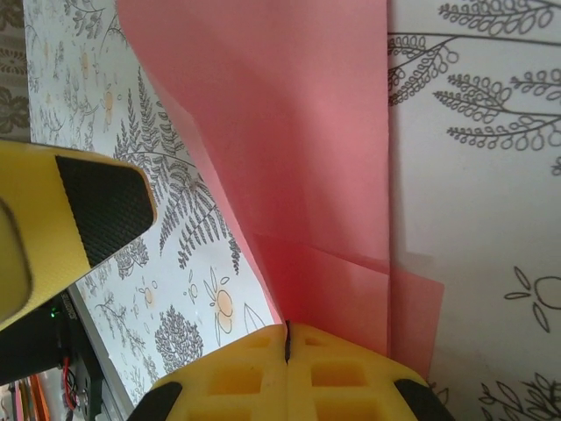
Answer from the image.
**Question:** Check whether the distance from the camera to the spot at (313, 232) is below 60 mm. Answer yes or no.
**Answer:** No.

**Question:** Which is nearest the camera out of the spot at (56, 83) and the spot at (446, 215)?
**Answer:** The spot at (446, 215).

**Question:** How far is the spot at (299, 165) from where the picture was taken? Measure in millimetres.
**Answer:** 96 mm.

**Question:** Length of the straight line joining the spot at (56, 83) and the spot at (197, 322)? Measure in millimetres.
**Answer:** 291 mm.

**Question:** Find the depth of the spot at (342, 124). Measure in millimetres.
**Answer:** 85 mm.

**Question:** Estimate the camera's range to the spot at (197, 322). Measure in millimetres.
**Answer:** 153 mm.

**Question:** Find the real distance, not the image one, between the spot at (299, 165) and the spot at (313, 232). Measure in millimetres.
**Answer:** 19 mm.

